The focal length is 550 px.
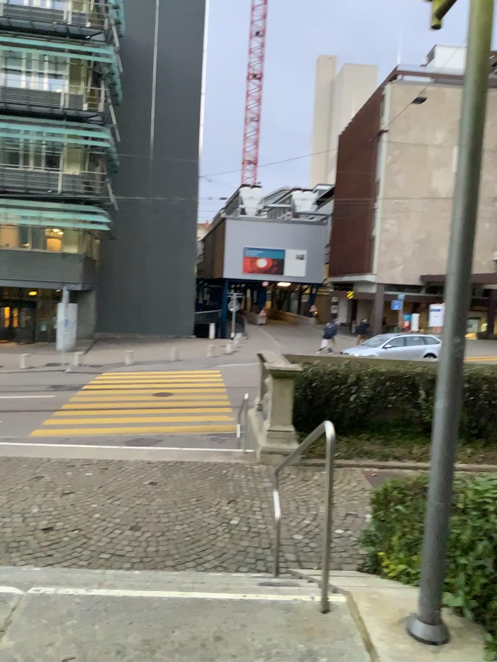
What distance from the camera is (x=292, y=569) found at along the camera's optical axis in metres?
4.62

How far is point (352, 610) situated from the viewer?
9.41 feet

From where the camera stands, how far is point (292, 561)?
472 centimetres

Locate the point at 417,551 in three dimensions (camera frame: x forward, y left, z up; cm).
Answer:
(379, -116, -156)

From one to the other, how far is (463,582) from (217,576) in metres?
1.37

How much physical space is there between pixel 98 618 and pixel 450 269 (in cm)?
236

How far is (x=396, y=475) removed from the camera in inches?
178

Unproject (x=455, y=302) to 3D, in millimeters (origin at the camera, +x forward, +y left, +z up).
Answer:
(2555, -965, 98)

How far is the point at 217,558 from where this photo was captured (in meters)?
4.50

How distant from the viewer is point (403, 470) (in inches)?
177

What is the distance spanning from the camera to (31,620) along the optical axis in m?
2.61

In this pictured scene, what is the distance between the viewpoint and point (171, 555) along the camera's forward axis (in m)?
4.35

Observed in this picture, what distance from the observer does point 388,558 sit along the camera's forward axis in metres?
3.86

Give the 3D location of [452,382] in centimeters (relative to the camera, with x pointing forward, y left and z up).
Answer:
(259, -97, -28)
